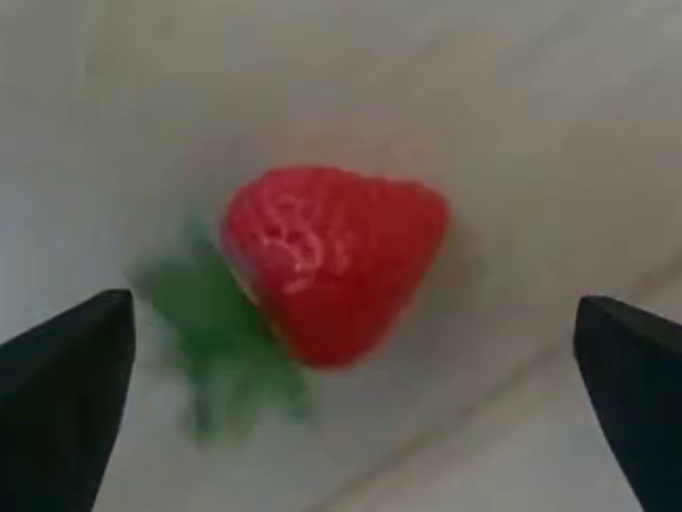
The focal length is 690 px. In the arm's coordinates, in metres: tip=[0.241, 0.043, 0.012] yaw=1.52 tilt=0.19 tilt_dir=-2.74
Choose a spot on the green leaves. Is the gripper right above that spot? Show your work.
Green leaves: at (215, 323)
Where the gripper would land: (358, 321)
Offset right in the picture ≈ -0.026 m
Offset up in the picture ≈ -0.006 m
Picture right, in the arm's axes = (cos(yaw), sin(yaw)) = (cos(1.52), sin(1.52)) = (0.051, 0.999)
Picture up, in the arm's axes = (-sin(yaw), cos(yaw)) = (-0.999, 0.051)
Move = offset right × picture right + offset up × picture up = -0.026 × (0.051, 0.999) + (-0.006) × (-0.999, 0.051) = (0.005, -0.026) m
Goal = tip + move = (0.241, 0.043) + (0.005, -0.026) = (0.246, 0.017) m
Distance to move = √(0.005² + (-0.026)²) = 0.026 m
Lined up (within 0.02 m)? 0.026 ≥ 0.02, so no
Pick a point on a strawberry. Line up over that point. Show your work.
Strawberry: at (328, 258)
Where the gripper would land: (358, 321)
Offset right in the picture ≈ -0.004 m
Offset up in the picture ≈ 0.013 m
Picture right, in the arm's axes = (cos(yaw), sin(yaw)) = (cos(1.52), sin(1.52)) = (0.051, 0.999)
Picture up, in the arm's axes = (-sin(yaw), cos(yaw)) = (-0.999, 0.051)
Move = offset right × picture right + offset up × picture up = -0.004 × (0.051, 0.999) + 0.013 × (-0.999, 0.051) = (-0.013, -0.003) m
Goal = tip + move = (0.241, 0.043) + (-0.013, -0.003) = (0.228, 0.040) m
Distance to move = √((-0.013)² + (-0.003)²) = 0.013 m
Lined up to begin with (within 0.02 m)? 0.013 < 0.02, so yes
